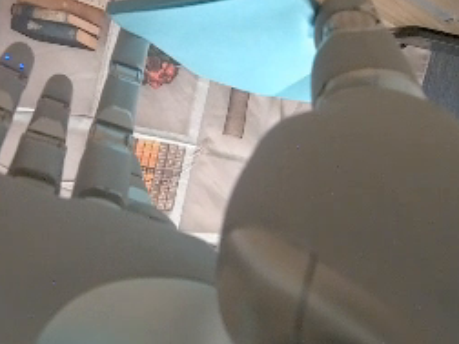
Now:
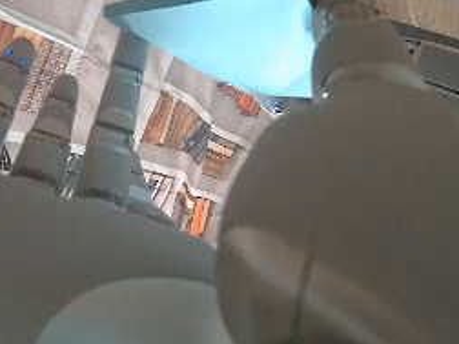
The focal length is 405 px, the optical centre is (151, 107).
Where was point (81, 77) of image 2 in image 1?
[196, 170]
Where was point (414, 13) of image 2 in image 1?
out of view
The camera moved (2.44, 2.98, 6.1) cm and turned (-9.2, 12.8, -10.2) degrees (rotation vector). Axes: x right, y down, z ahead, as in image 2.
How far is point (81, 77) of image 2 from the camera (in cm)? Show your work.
Same point in image 1: (196, 170)
Lens distortion: small, but non-square pixels can throw off triangulation
Depth by eye: about 65.4 cm
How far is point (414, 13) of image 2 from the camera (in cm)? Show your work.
Same point in image 1: out of view, so can't triangulate
Depth by eye: about 63.7 cm
